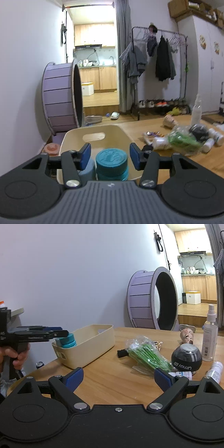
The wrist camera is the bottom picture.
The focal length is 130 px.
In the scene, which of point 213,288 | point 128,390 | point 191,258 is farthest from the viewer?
point 191,258

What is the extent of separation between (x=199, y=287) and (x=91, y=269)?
3.033m

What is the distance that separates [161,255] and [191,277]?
4.674 ft

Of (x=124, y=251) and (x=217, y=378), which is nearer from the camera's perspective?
(x=217, y=378)

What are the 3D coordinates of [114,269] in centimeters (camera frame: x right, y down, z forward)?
(2.2, -70.4, 122.7)

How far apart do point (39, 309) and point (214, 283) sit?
3.593 metres

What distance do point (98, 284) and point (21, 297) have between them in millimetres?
690

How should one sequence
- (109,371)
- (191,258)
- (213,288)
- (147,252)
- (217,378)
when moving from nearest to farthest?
1. (217,378)
2. (109,371)
3. (147,252)
4. (213,288)
5. (191,258)

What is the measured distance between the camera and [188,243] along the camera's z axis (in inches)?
94.73

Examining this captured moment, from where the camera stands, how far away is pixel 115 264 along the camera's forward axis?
4.022 feet

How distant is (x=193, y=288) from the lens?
2783 millimetres

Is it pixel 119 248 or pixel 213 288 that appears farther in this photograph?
pixel 213 288

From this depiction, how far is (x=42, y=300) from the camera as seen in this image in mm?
808

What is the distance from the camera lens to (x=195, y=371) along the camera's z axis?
0.215 metres

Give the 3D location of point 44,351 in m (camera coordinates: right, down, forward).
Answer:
(-0.508, 0.113, 0.869)

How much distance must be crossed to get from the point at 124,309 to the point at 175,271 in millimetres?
2140

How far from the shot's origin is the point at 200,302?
2.667 metres

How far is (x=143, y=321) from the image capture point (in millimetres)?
1214

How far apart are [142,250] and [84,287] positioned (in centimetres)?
116.9

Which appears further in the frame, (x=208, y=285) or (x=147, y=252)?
(x=208, y=285)

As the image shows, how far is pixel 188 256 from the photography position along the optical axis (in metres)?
2.743

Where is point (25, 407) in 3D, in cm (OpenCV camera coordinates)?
(-4.3, 3.5, 4.6)

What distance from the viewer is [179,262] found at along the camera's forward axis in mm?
2765
